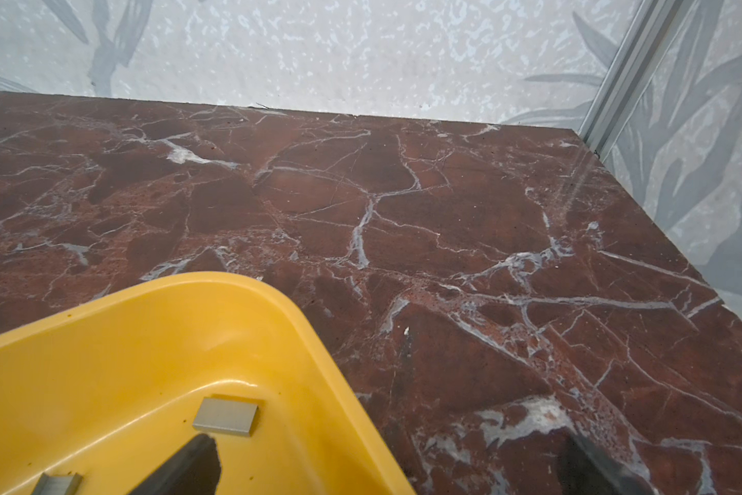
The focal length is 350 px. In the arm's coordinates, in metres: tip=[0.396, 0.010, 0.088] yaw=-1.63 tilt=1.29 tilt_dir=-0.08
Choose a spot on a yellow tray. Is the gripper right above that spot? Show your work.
Yellow tray: pixel (77, 394)
Spot straight below the gripper: (376, 473)
Error right in the picture ≈ -0.118 m
Error up in the picture ≈ 0.032 m
Picture right, in the arm's axes = (cos(yaw), sin(yaw)) = (cos(-1.63), sin(-1.63)) = (-0.059, -0.998)
Picture up, in the arm's axes = (-sin(yaw), cos(yaw)) = (0.998, -0.059)
Move = error right · picture right + error up · picture up = -0.118 · (-0.059, -0.998) + 0.032 · (0.998, -0.059) = (0.039, 0.116) m
Goal = tip + move = (0.396, 0.010) + (0.039, 0.116) = (0.435, 0.126) m
Length of the move = √(0.039² + 0.116²) = 0.122 m
Lined up (within 0.02 m)? 0.122 ≥ 0.02, so no
